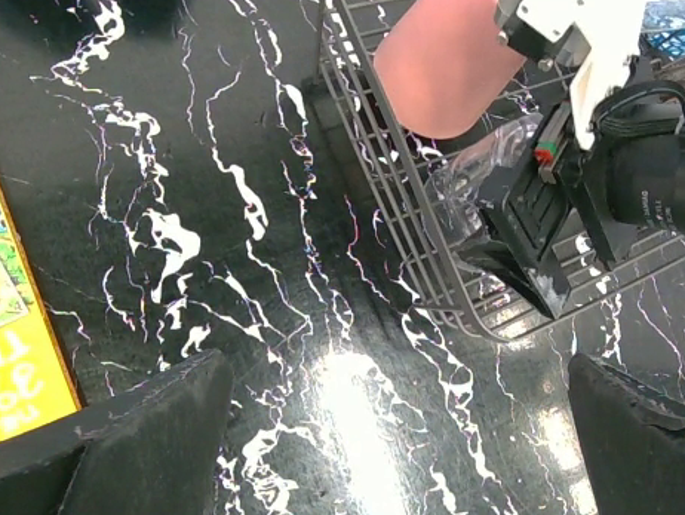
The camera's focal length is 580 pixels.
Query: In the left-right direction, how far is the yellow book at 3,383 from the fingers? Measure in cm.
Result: left by 21.0
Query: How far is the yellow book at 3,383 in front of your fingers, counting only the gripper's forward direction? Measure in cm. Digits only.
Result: 7.3
